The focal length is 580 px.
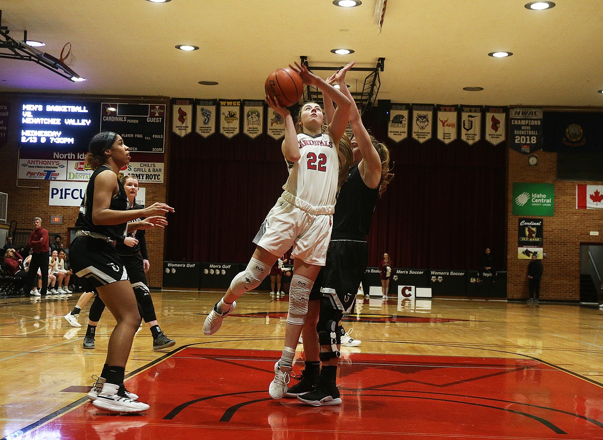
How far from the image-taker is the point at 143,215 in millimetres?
3253

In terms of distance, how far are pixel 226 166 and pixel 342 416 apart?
1649 centimetres

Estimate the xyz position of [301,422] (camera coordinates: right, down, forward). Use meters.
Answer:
(0.00, 1.07, 3.04)

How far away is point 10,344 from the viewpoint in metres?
5.62

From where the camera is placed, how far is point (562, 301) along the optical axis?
59.1 feet

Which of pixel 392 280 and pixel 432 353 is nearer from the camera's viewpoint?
pixel 432 353

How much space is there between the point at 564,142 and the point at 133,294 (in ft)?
57.0

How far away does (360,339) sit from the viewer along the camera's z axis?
6.77m

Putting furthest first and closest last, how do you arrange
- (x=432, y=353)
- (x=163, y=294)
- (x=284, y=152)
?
(x=163, y=294) → (x=432, y=353) → (x=284, y=152)

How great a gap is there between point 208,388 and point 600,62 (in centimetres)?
1366

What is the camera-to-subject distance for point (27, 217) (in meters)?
18.0

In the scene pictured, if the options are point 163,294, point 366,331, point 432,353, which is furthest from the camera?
point 163,294

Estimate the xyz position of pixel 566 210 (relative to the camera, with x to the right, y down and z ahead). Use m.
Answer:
(8.22, -0.30, 17.97)

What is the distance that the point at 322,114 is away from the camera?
3.80 meters

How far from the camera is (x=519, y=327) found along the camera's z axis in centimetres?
922

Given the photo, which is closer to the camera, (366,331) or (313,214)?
(313,214)

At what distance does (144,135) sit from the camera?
18.0 m

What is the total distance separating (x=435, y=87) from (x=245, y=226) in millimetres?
7401

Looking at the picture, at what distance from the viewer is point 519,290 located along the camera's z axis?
1797 cm

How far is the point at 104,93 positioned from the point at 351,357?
1527 centimetres

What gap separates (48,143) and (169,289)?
571cm

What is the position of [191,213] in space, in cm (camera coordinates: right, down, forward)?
(-361, -21, 1910)

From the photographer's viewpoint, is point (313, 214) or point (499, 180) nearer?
point (313, 214)
